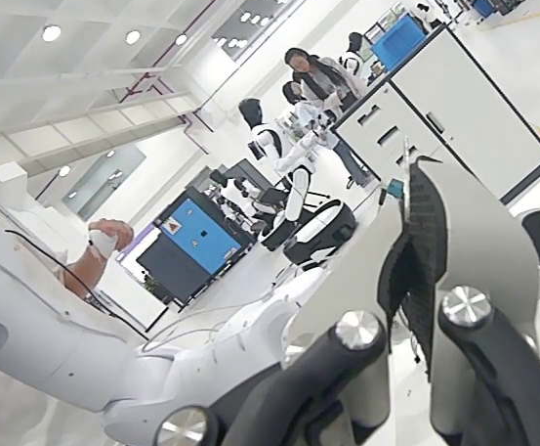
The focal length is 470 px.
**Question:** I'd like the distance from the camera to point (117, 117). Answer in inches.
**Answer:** The depth is 257.1 in.

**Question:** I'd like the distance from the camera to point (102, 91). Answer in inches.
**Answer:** The depth is 253.4 in.

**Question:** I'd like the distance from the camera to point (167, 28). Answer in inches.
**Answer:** The depth is 253.3 in.

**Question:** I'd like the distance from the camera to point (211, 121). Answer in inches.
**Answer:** The depth is 250.4 in.

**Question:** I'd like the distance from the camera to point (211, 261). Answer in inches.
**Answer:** The depth is 216.7 in.

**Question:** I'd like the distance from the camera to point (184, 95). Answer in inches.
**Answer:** The depth is 260.3 in.

